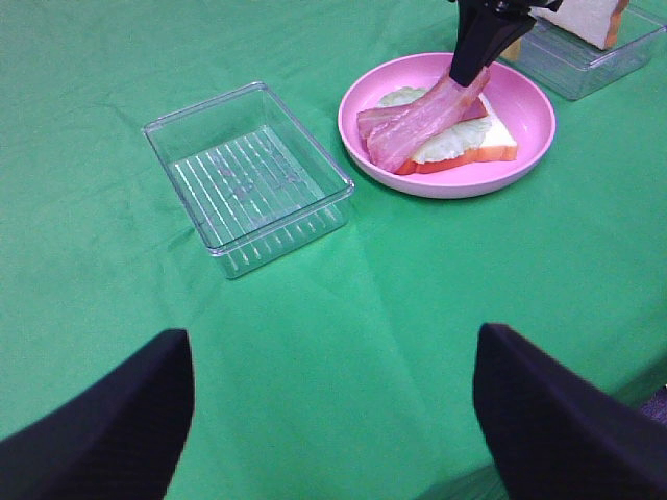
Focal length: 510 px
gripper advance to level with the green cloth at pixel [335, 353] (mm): 227
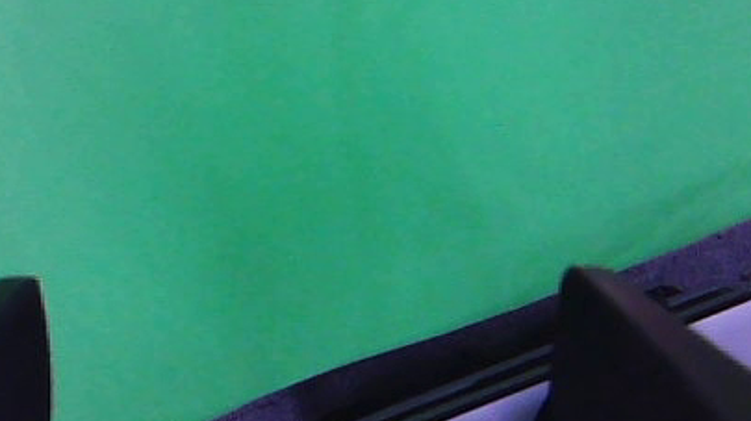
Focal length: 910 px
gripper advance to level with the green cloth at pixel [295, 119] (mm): 260
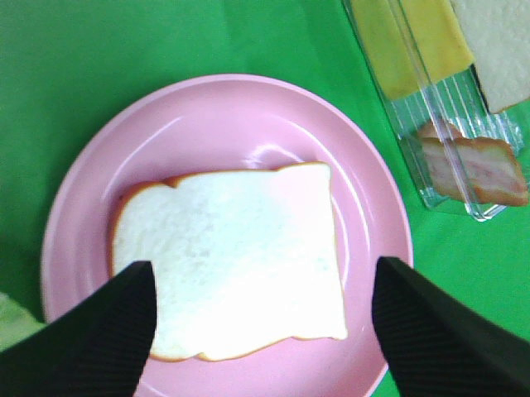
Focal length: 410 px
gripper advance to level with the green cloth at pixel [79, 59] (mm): 133
